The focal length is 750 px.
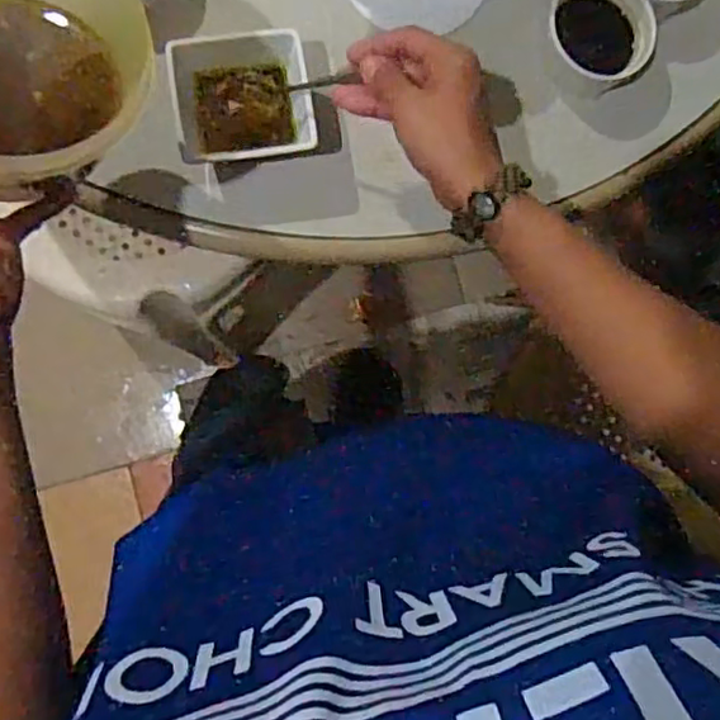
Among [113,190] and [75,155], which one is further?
[113,190]

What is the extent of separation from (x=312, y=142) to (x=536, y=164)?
17.0cm

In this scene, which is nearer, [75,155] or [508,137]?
[75,155]

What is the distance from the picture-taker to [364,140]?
52.3 centimetres

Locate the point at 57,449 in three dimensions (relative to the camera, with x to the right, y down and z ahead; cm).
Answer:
(-46.4, 13.4, 122.7)

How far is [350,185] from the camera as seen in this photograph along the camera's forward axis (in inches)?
20.90

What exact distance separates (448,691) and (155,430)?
109.7 cm

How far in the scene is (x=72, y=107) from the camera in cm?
41.9

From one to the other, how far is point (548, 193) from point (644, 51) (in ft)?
0.398

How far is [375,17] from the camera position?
0.522 m

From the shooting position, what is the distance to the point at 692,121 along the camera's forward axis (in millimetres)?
539

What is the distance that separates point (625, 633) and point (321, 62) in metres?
0.427

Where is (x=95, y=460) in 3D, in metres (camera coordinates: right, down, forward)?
(-0.411, 0.154, 1.242)

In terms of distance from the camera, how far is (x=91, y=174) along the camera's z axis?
51.6 cm

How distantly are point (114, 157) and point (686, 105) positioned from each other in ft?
1.377

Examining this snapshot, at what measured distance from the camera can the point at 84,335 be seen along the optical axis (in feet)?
3.956

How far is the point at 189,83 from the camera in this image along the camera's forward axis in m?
0.480

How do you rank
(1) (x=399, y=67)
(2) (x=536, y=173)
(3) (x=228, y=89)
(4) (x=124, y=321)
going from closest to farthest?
1. (1) (x=399, y=67)
2. (3) (x=228, y=89)
3. (2) (x=536, y=173)
4. (4) (x=124, y=321)

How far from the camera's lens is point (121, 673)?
0.813ft

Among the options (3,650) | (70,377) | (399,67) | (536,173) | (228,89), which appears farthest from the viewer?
(70,377)

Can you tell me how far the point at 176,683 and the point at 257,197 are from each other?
358mm

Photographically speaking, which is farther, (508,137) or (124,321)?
(124,321)

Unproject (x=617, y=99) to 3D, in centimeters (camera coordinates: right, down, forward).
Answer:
(19.2, -19.4, 52.5)
